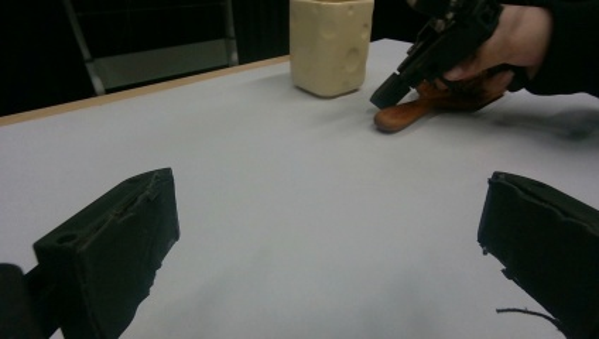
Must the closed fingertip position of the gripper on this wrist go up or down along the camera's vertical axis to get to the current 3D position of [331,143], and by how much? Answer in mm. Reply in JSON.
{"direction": "up", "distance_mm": 32}

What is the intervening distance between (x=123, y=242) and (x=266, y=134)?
0.250 meters

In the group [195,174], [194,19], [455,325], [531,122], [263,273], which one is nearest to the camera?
[455,325]

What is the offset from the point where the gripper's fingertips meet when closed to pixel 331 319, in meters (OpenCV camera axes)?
(0.006, 0.067, 0.037)

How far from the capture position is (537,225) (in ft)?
0.234

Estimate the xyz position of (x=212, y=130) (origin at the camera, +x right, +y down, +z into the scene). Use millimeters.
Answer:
(-89, -40, 318)

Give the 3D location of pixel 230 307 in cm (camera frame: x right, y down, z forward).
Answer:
(-3.4, 7.0, 15.5)

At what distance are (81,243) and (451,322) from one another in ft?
0.526

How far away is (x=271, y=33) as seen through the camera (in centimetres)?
203.4

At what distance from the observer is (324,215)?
8.36 inches

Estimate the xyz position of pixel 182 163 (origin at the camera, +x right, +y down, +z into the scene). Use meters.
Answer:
(-0.100, -0.005, 0.266)

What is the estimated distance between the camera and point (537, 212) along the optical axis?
71 millimetres

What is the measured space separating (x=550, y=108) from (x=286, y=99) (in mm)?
329

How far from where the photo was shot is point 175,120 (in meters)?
0.337

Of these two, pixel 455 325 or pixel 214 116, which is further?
pixel 214 116

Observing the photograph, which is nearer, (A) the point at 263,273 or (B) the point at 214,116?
(A) the point at 263,273

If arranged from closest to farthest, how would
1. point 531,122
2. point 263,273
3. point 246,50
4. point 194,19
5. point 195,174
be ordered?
point 263,273 → point 195,174 → point 531,122 → point 194,19 → point 246,50

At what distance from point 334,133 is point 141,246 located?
258 mm

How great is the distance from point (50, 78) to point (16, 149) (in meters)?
1.421

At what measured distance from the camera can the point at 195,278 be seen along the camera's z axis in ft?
0.553

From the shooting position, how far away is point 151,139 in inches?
11.87

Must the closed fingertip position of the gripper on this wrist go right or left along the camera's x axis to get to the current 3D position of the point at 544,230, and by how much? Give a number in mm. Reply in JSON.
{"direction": "right", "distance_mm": 46}

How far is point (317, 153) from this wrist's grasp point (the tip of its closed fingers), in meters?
0.170

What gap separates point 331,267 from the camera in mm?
176

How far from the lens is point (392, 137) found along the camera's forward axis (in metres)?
0.308

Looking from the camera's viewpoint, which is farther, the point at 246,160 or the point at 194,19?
the point at 194,19

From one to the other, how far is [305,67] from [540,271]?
35.3 cm
